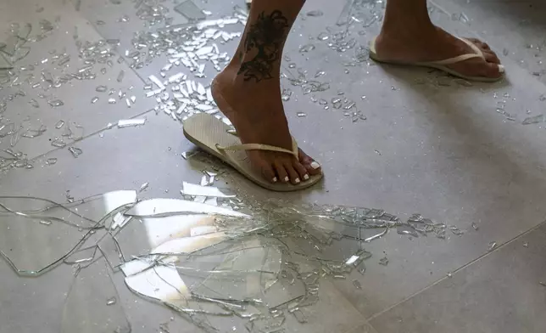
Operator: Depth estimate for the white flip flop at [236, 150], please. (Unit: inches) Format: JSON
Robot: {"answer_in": 63.3}
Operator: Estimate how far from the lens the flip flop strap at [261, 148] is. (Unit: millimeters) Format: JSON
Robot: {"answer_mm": 1573}
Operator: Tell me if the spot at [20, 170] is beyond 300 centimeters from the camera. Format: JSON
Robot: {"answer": false}
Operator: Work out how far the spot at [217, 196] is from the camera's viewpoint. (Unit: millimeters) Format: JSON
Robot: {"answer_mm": 1568}
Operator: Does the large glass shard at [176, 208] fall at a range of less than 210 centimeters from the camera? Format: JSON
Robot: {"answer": true}
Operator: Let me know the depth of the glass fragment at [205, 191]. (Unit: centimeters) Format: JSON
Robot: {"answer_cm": 157.5}
